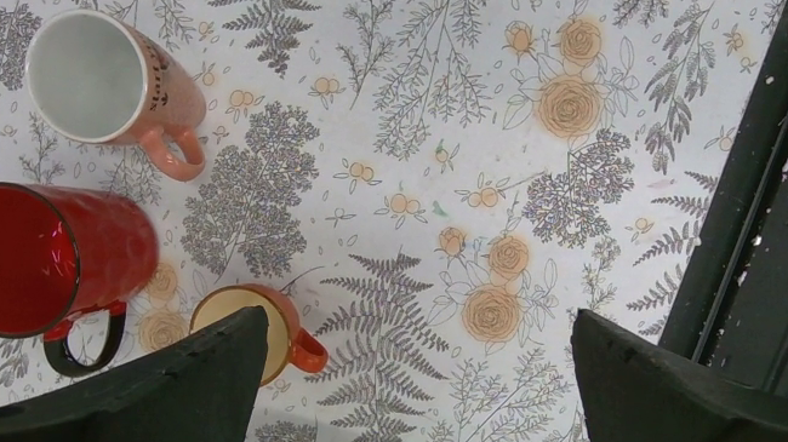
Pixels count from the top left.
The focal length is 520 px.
**Question:** To crop the pink mug located at 113,80 out of the photo while keeping the red mug located at 28,262, which edge should you trim from: bottom or top?
A. top
B. bottom
**Answer:** A.

**Question:** To put the pink mug located at 113,80 dead centre, is aiming the camera a bit more to the left the correct fix?
A. yes
B. no
**Answer:** A.

